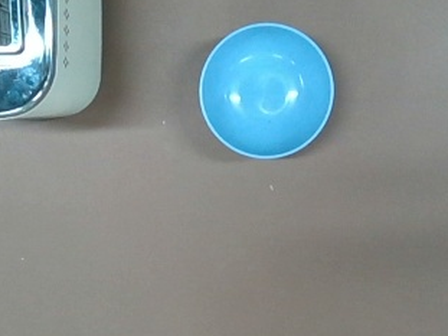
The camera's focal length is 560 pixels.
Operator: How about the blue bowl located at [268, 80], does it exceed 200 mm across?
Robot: no
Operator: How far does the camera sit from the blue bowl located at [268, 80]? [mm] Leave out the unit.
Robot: 600
